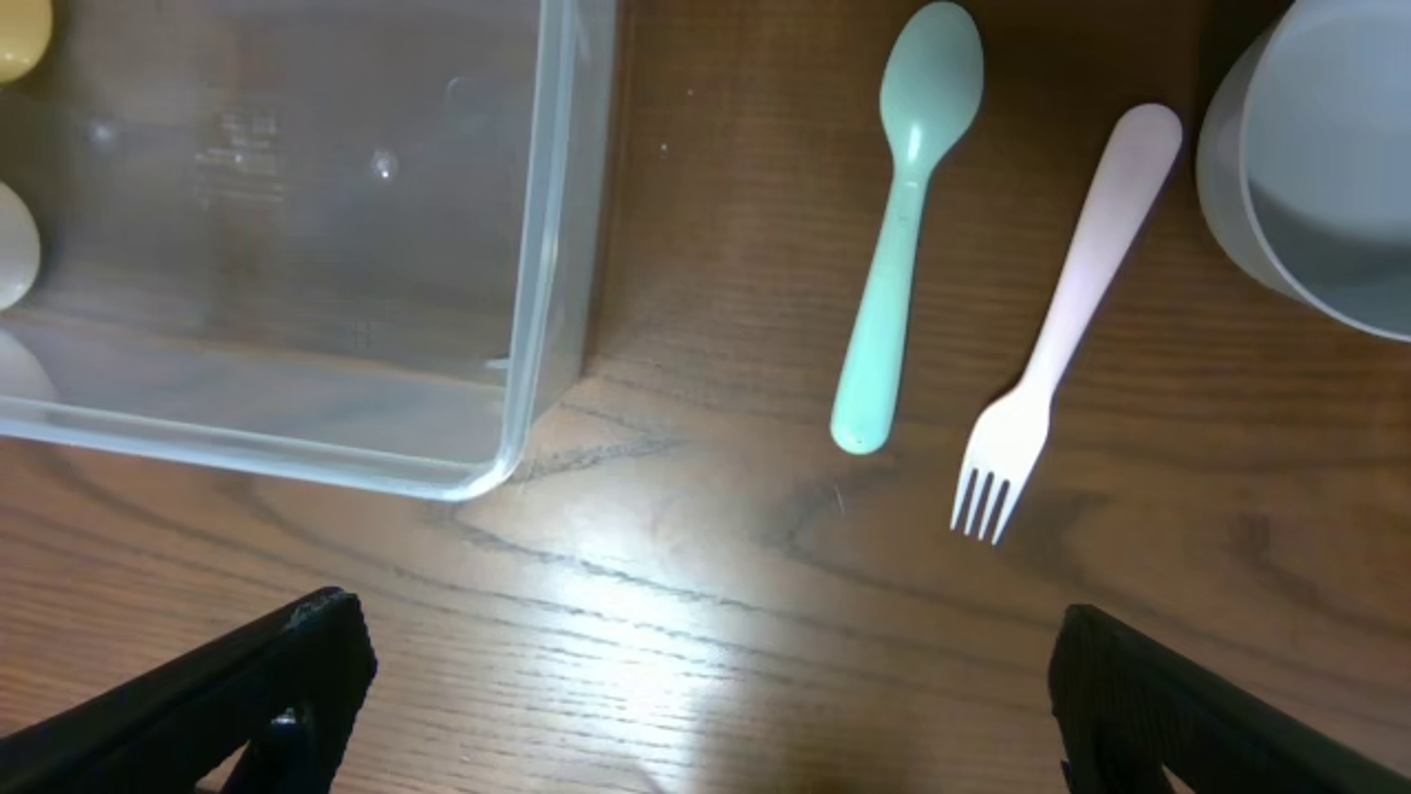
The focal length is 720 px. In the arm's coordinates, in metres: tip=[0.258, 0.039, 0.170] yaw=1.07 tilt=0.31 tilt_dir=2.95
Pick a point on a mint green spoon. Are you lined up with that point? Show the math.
Mint green spoon: at (933, 80)
Where the gripper would land: (746, 420)
Offset right in the picture ≈ 0.062 m
Offset up in the picture ≈ 0.120 m
Picture right, in the arm's axes = (cos(yaw), sin(yaw)) = (cos(1.07), sin(1.07)) = (0.480, 0.877)
Picture up, in the arm's axes = (-sin(yaw), cos(yaw)) = (-0.877, 0.480)
Move = offset right * picture right + offset up * picture up = 0.062 * (0.480, 0.877) + 0.120 * (-0.877, 0.480) = (-0.075, 0.112) m
New position = tip + move = (0.258, 0.039) + (-0.075, 0.112) = (0.183, 0.151) m
Length of the move = sqrt((-0.075)^2 + 0.112^2) = 0.135 m
Lined up (within 0.02 m)? 0.135 >= 0.02, so no
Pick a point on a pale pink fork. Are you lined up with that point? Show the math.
Pale pink fork: at (1006, 437)
Where the gripper would land: (746, 420)
Offset right in the picture ≈ 0.095 m
Offset up in the picture ≈ -0.004 m
Picture right, in the arm's axes = (cos(yaw), sin(yaw)) = (cos(1.07), sin(1.07)) = (0.480, 0.877)
Picture up, in the arm's axes = (-sin(yaw), cos(yaw)) = (-0.877, 0.480)
Move = offset right * picture right + offset up * picture up = 0.095 * (0.480, 0.877) + (-0.004) * (-0.877, 0.480) = (0.049, 0.081) m
New position = tip + move = (0.258, 0.039) + (0.049, 0.081) = (0.307, 0.120) m
Length of the move = sqrt(0.049^2 + 0.081^2) = 0.095 m
Lined up (within 0.02 m)? 0.095 >= 0.02, so no
